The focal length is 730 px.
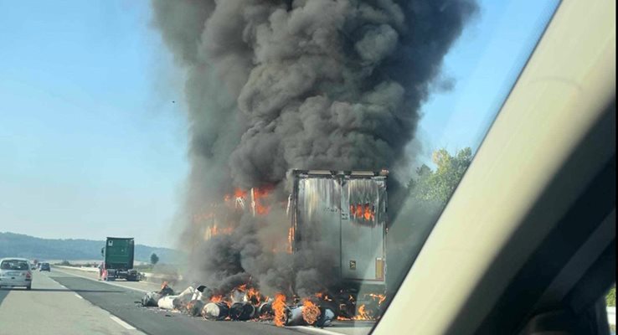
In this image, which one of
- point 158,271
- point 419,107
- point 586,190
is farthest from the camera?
point 419,107

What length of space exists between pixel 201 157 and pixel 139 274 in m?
5.58

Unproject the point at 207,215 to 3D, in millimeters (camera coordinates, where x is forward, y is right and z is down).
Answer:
(28750, -4016, 1901)

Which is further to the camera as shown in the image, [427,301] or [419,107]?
[419,107]

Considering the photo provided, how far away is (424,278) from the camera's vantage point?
2.51m

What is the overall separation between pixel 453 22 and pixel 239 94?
13.4 m

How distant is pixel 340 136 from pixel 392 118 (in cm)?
199

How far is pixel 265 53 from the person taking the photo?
28.3 metres

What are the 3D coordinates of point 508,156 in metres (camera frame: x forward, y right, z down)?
(2.21, 0.61, -0.03)

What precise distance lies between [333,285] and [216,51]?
20.1 meters

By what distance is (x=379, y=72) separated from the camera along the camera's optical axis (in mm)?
27938

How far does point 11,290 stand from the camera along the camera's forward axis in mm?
25109

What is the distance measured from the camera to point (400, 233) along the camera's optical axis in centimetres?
376

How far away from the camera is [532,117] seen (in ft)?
7.07

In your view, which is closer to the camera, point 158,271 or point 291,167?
point 158,271

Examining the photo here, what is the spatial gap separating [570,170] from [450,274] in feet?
1.77

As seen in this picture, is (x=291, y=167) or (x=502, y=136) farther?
(x=291, y=167)

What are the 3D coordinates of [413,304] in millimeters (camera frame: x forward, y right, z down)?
(2580, 369, 485)

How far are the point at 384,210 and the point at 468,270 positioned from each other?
35.5 ft

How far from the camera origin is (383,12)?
27.2m

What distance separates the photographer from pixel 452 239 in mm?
2375

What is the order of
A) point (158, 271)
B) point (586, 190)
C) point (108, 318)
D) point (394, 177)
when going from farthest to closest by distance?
point (158, 271)
point (394, 177)
point (108, 318)
point (586, 190)

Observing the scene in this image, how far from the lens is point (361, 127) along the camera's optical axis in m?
25.5
